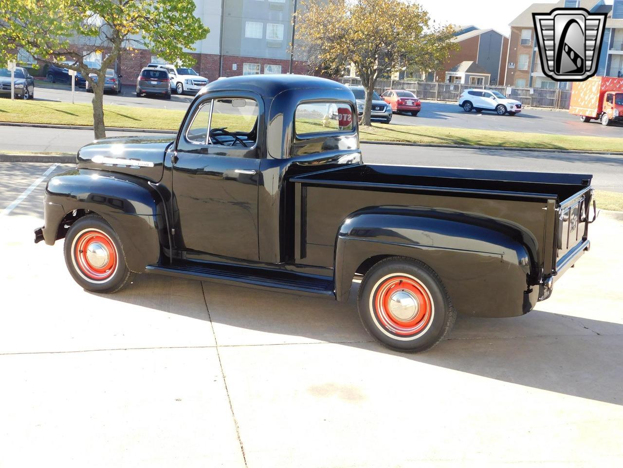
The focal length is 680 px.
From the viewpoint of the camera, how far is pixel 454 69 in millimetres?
70812

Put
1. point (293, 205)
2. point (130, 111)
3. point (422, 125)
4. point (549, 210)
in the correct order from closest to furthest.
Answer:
point (549, 210), point (293, 205), point (130, 111), point (422, 125)

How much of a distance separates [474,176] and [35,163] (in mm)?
11154

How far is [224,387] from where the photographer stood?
4.49 meters

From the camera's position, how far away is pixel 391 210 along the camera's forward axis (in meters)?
5.06

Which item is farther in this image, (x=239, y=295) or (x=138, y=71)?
(x=138, y=71)

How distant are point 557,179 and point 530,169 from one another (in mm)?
12317

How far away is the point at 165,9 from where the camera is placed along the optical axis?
15.2 m

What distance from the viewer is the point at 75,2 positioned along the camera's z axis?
14.7 meters

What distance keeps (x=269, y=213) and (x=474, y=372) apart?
203 centimetres

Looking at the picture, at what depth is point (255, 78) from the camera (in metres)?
5.80

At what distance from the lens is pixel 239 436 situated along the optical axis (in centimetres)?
387

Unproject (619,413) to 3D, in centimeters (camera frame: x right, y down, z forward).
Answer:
(196, 114, 430)

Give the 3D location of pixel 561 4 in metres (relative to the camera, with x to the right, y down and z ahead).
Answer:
(24.31, -22.27, 65.69)

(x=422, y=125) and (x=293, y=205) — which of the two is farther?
(x=422, y=125)

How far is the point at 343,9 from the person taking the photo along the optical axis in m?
23.8

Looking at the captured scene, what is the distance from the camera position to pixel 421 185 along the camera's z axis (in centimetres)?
634

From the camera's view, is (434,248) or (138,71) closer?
(434,248)

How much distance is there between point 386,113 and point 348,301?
82.2 feet

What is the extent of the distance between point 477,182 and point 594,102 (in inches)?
1402

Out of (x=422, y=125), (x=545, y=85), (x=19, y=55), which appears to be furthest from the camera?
(x=545, y=85)

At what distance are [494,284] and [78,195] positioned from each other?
3786 millimetres

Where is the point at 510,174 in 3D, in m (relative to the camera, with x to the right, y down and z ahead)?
(1.84, -0.55, 6.23)
